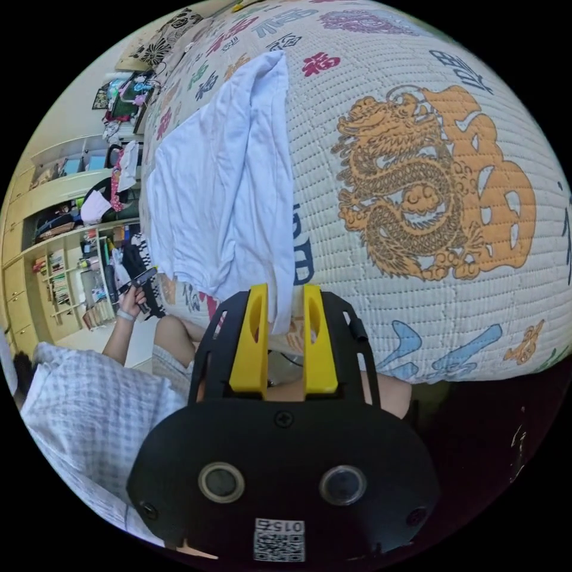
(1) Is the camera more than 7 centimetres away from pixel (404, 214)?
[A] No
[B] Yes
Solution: [B] Yes
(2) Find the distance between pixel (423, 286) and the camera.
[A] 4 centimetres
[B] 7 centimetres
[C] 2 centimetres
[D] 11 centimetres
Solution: [D] 11 centimetres
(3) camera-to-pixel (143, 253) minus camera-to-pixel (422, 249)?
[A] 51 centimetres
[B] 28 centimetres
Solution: [A] 51 centimetres
